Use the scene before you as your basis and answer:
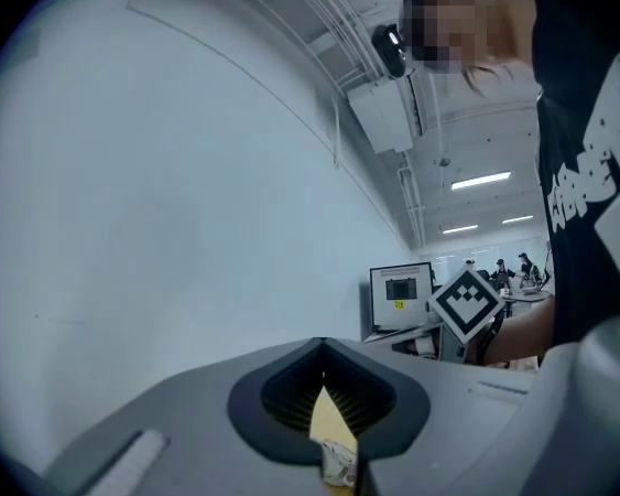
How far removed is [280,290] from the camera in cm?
61.4

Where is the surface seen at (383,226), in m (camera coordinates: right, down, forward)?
(1.085, -0.327, 2.306)

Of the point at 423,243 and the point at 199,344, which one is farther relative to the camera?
the point at 423,243

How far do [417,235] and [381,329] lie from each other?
4.623 metres

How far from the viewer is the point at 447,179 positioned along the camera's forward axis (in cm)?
315.4

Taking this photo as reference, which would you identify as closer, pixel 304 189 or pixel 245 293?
pixel 245 293

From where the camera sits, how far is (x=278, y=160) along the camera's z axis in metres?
0.731

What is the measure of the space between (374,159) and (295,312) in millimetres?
3009

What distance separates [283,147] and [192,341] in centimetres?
88.1

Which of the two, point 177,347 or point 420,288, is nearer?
point 177,347

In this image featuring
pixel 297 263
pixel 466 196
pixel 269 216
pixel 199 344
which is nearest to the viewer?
pixel 199 344

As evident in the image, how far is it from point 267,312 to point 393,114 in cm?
214.9

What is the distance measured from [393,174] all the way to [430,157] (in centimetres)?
83.5

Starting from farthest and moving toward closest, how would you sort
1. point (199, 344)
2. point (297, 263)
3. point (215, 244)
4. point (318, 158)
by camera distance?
point (318, 158) > point (297, 263) > point (215, 244) > point (199, 344)

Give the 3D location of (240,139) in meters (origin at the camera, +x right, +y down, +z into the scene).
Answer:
(-0.279, -0.431, 0.579)

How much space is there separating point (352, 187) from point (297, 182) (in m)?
0.828

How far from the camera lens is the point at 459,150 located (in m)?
2.311

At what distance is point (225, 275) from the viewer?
462mm

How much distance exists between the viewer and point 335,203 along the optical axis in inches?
44.17

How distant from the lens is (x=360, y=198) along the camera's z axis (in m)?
1.617

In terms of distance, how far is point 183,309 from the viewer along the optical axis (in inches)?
13.76

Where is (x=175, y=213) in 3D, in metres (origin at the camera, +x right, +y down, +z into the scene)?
(-0.356, -0.095, 0.377)

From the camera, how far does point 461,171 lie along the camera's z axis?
280.3 centimetres
